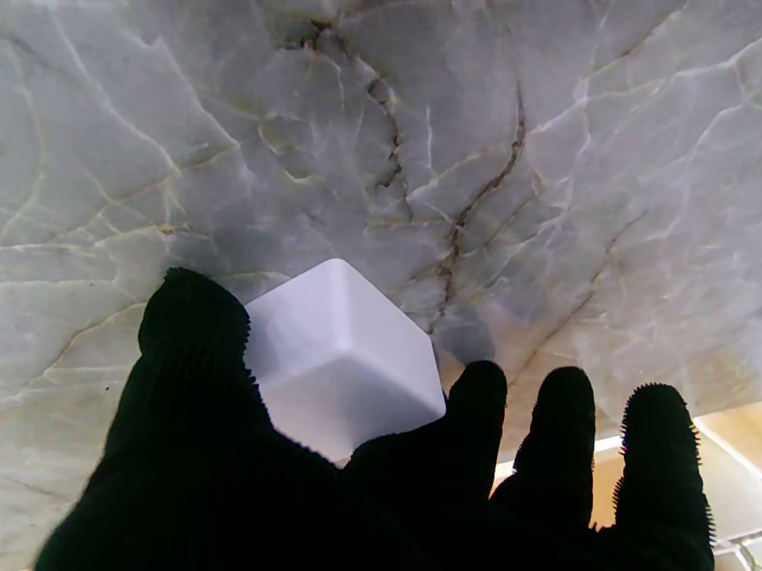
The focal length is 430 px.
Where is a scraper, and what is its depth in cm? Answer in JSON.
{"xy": [338, 358], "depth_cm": 10.5}
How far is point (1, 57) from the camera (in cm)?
7.0
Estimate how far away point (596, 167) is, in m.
0.114
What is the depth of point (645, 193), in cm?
12.4
